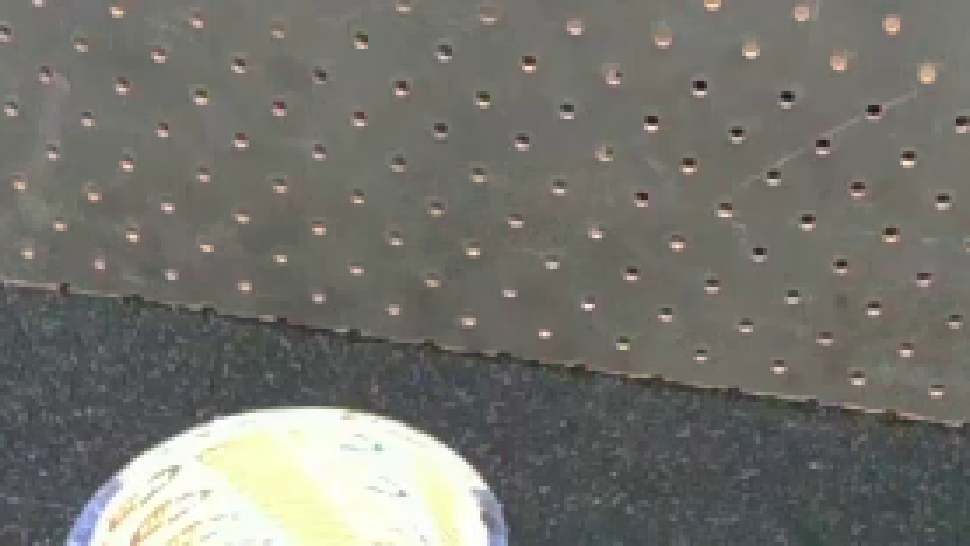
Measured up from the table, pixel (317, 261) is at 2.6 centimetres.
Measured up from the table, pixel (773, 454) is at 0.0 centimetres.
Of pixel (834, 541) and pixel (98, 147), pixel (834, 541) is lower.
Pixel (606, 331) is 1.6 centimetres above the table.
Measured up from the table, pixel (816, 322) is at 3.2 centimetres.
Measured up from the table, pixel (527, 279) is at 3.1 centimetres.
